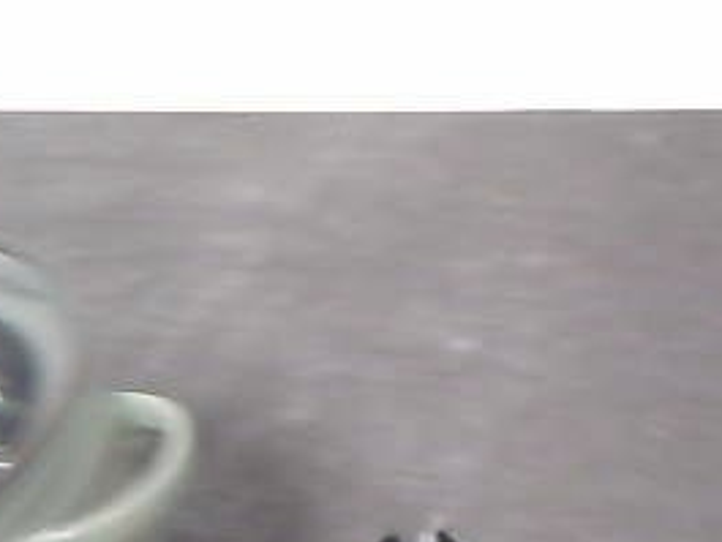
Comparing the surface at 641,298 with the surface at 668,175, the object at greater depth is the surface at 668,175.
Of the surface at 412,311 and the surface at 295,28, the one farther from the camera is the surface at 295,28.
The depth of the surface at 519,358 is 59 centimetres.
The Euclidean distance from the surface at 519,358 to the surface at 412,311 measures 8 centimetres.
Relative to the camera, the surface at 467,151 sits at a depth of 80 centimetres.
Taking depth into account, the surface at 704,491 and the surface at 641,298 are 15 centimetres apart.
Measured from the camera, the surface at 704,491 is 49 centimetres away.
